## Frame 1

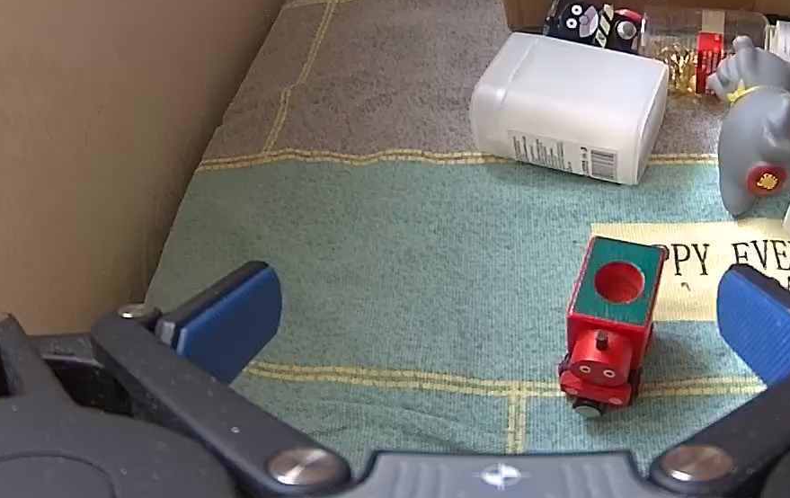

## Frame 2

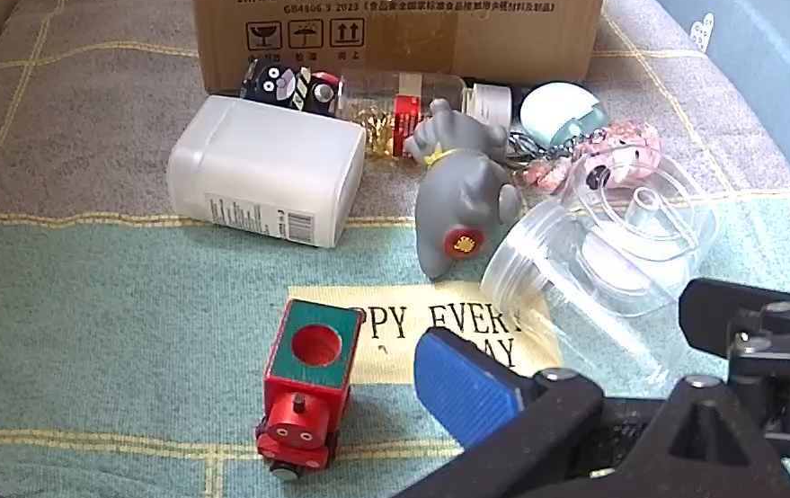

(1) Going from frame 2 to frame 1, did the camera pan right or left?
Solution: left
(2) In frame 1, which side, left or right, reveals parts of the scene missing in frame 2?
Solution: left
